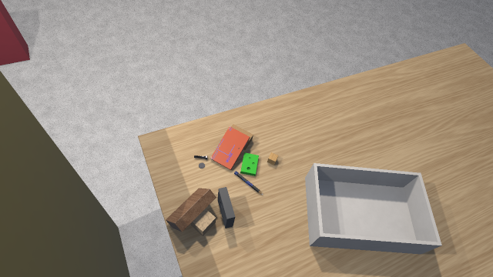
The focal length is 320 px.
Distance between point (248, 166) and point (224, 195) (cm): 16.1 centimeters
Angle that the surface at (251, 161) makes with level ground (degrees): 1 degree
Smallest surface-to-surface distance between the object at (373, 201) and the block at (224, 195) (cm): 21.5 centimeters
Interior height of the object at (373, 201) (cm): 8.7 centimeters
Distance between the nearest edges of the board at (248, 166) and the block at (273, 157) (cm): 3.0 centimeters
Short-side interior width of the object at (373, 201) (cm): 19.3 centimeters
